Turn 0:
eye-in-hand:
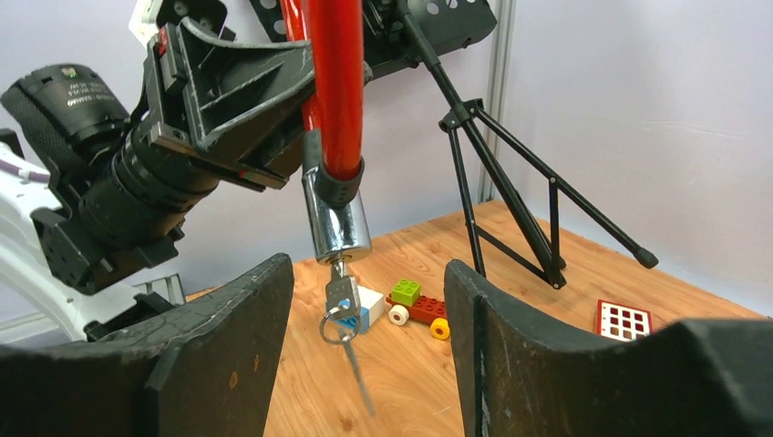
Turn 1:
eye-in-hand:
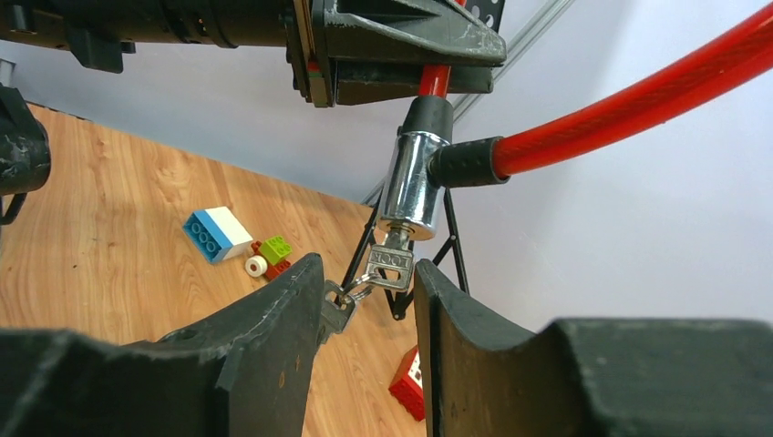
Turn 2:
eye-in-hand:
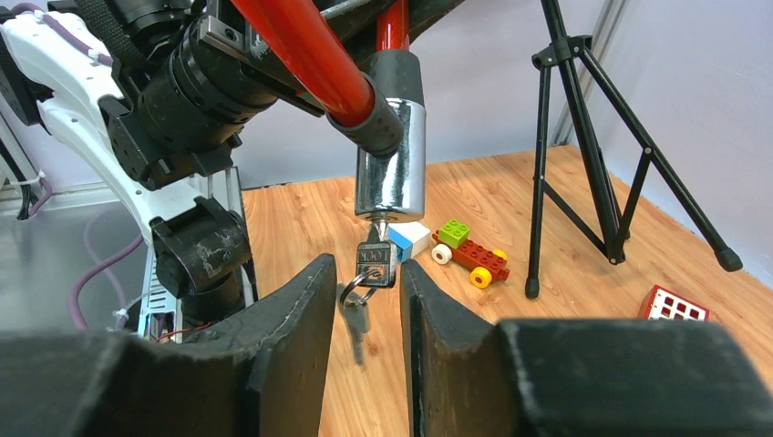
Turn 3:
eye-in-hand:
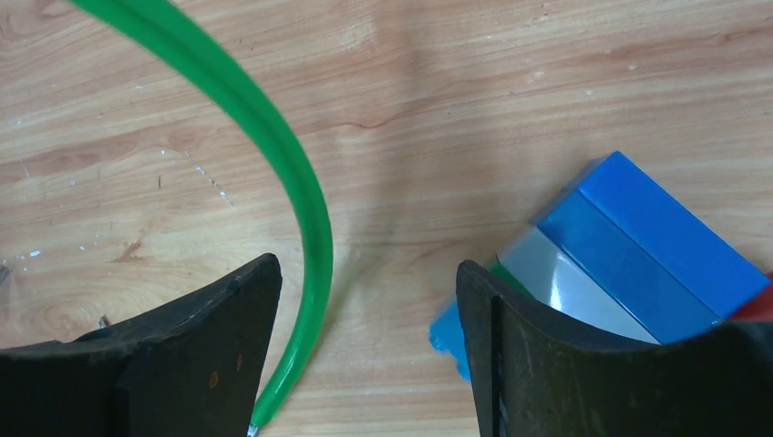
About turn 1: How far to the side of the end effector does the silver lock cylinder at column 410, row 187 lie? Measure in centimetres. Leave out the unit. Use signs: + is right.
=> 1.6
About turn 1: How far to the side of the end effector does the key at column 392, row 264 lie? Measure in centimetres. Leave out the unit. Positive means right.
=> 1.0
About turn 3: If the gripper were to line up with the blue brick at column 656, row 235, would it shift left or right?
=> right
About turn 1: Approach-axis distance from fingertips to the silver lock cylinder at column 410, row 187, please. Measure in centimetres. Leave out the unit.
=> 2.2
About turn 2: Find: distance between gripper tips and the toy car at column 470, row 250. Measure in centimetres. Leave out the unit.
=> 41.5
